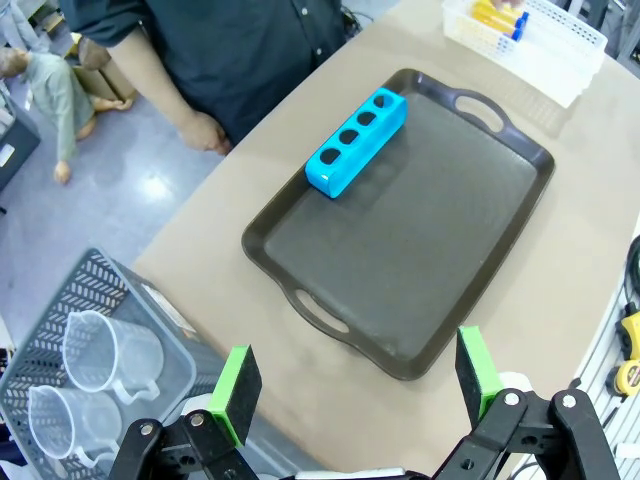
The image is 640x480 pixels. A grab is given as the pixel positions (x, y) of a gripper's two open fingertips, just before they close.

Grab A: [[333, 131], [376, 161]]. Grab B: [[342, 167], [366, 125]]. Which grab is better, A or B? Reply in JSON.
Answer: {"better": "A", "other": "too_narrow"}

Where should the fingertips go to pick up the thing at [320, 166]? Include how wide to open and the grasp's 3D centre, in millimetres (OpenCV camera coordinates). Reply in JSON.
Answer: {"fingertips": [[318, 143], [368, 175]], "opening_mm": 87, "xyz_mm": [29, -118, 479]}

